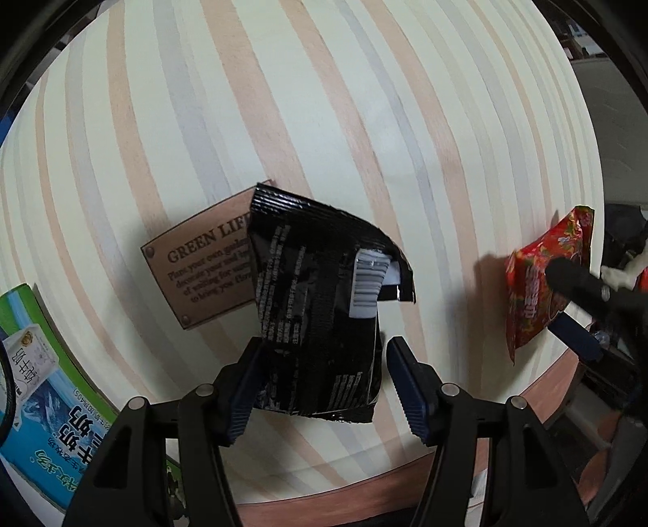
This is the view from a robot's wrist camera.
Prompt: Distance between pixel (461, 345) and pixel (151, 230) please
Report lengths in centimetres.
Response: 16.7 cm

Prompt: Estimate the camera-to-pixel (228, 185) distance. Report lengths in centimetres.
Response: 8.2 cm

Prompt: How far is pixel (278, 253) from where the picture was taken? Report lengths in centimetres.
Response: 8.5 cm

